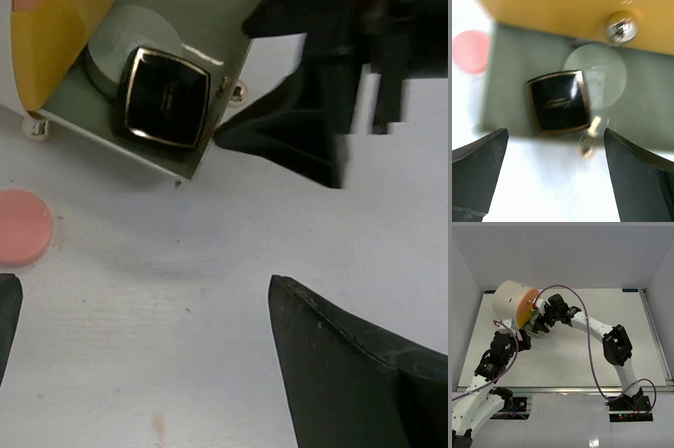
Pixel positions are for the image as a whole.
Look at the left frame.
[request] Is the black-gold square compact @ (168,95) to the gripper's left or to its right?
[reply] Right, judging by the image.
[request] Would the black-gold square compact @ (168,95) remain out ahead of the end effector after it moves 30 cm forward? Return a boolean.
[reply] false
